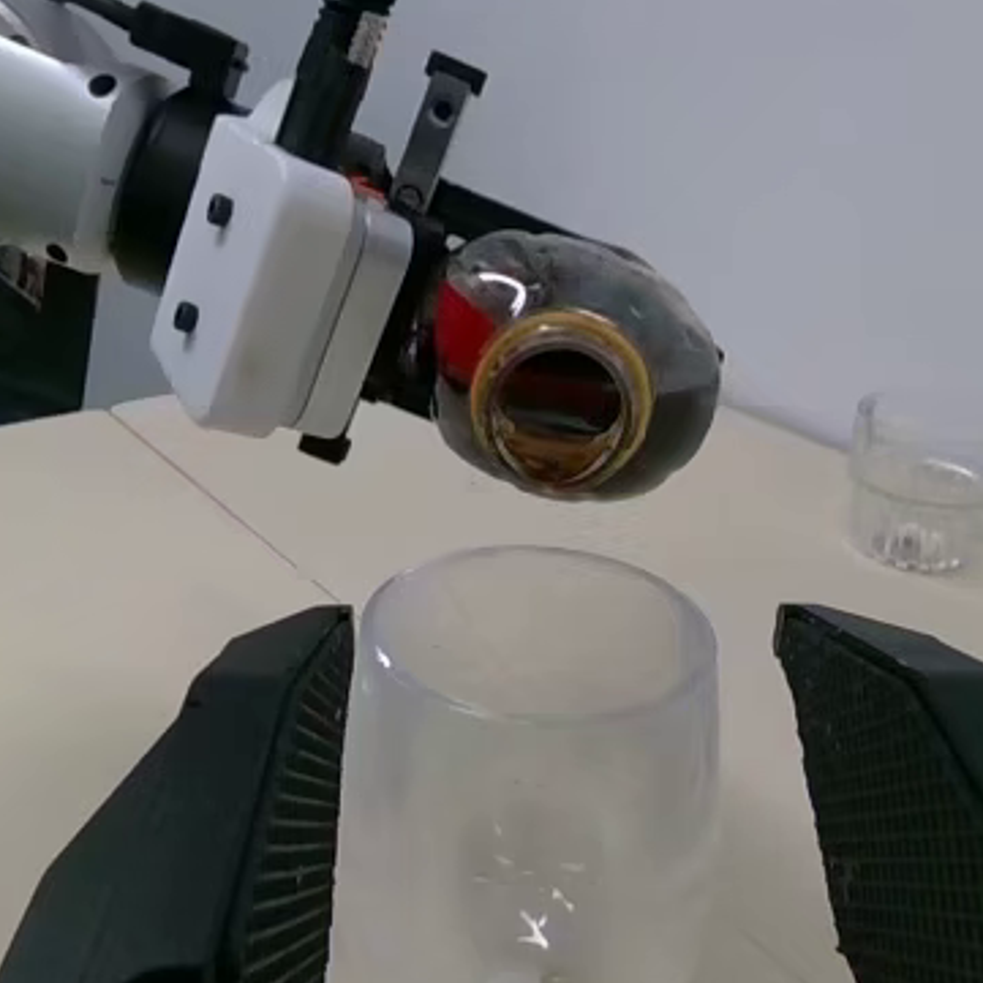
* **camera-to-bottle at pixel (x=575, y=366) distance:** 193 millimeters
* **the bottle at pixel (x=575, y=366)_width:** 52 millimeters
